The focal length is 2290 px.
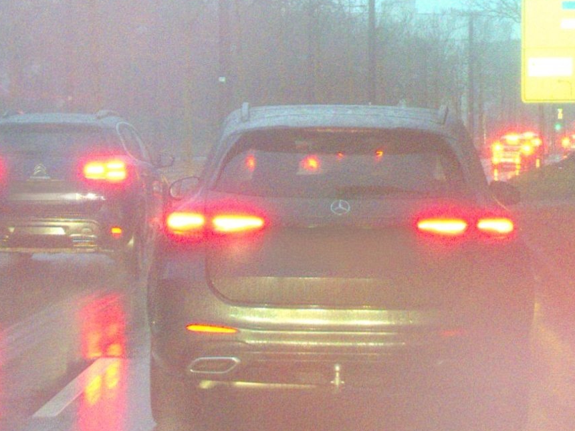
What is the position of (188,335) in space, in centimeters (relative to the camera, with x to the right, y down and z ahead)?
(-44, 53, 1017)

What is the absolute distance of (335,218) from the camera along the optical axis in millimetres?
10168

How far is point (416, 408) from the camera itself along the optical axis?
397 inches

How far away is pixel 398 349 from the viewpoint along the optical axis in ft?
33.2

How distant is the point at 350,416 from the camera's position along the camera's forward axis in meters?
10.1

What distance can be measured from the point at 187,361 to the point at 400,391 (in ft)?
3.12

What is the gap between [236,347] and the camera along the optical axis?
33.3 ft

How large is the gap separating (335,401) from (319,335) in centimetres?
30

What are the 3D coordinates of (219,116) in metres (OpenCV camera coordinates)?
(-0.30, -0.44, 10.16)

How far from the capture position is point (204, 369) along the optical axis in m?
10.1

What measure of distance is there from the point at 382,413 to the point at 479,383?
452 millimetres

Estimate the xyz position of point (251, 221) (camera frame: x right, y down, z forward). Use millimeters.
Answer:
(-159, 26, 10176)

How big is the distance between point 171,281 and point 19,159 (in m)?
12.3

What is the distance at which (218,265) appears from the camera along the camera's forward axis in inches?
400

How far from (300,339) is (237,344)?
0.92 feet

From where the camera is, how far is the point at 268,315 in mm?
10151

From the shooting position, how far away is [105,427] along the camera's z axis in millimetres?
10092

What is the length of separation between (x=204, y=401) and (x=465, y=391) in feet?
3.76
